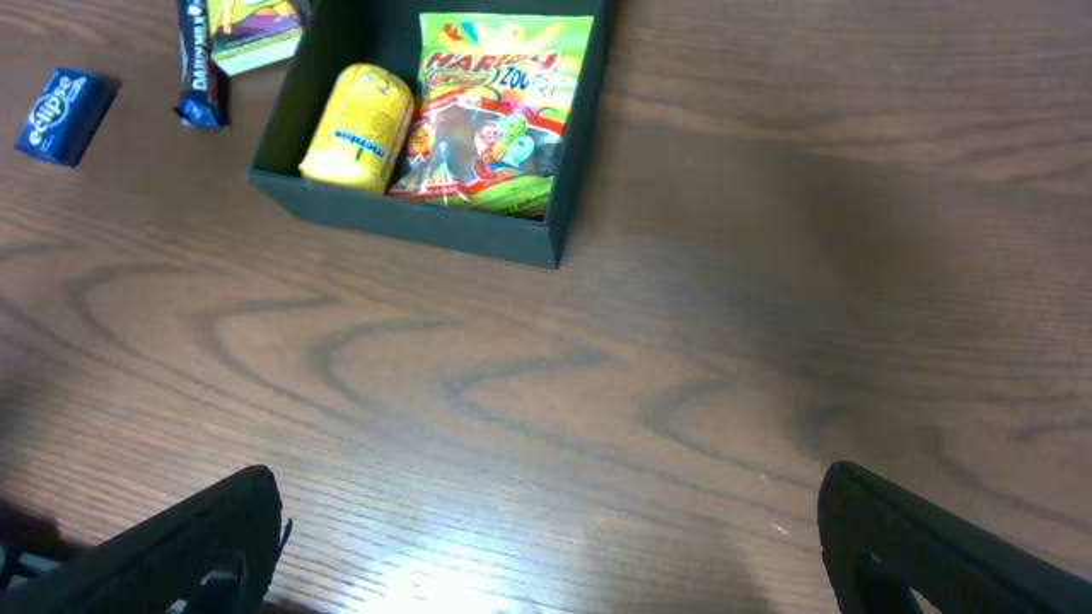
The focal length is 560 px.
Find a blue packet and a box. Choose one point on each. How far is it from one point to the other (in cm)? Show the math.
Blue packet: at (77, 94), depth ~ 43.9 cm
Box: at (362, 31), depth ~ 43.5 cm
Offset in the image plane ~ 23.5 cm
Depth offset = 43.9 - 43.5 = 0.4 cm
Total distance = sqrt(offset in the image plane**2 + depth offset**2) = sqrt(23.5**2 + 0.4**2) = 23.5 cm
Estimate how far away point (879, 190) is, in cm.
39.2
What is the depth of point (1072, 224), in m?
0.38
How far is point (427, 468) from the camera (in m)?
0.37
